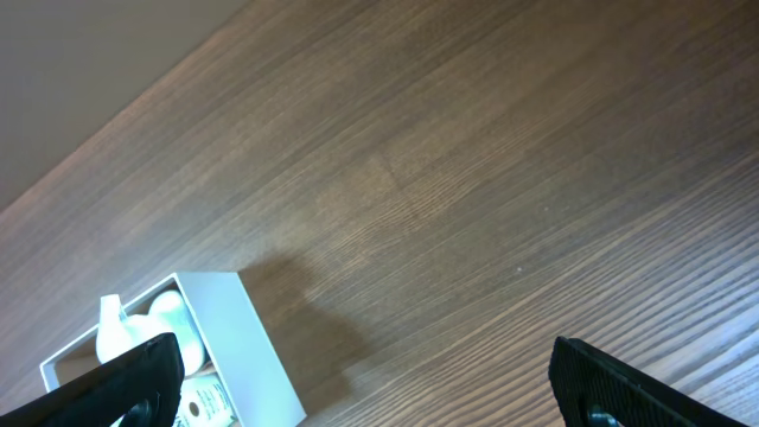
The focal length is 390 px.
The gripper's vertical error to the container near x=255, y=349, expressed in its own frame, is 23.2 centimeters down.
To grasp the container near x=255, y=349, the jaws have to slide left.
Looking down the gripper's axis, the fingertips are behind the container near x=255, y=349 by 23.9 centimeters.
